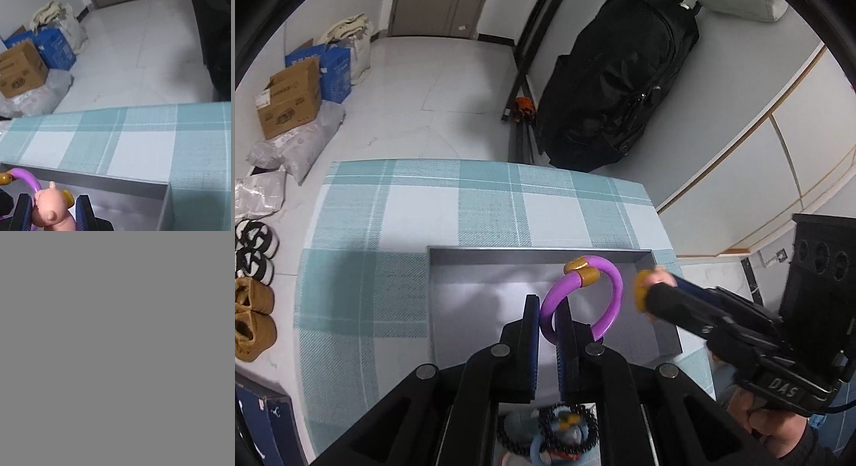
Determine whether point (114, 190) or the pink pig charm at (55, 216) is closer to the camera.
It looks like the pink pig charm at (55, 216) is nearer.

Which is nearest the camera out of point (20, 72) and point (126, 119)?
It looks like point (126, 119) is nearer.

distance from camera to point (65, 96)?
It's roughly 47.7 inches from the lens.

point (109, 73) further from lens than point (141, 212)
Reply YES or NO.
YES

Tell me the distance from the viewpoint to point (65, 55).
It's about 54.2 inches away.

